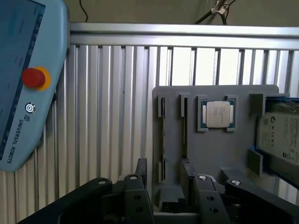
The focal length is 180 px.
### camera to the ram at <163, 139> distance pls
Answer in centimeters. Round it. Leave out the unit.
30

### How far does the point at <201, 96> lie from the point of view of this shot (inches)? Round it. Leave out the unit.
12

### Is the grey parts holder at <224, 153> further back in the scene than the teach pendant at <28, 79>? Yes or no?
yes

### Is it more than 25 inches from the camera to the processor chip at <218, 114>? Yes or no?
no

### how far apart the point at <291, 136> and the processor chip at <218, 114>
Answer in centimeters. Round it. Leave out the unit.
10

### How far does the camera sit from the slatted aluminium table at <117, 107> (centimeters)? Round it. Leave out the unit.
32

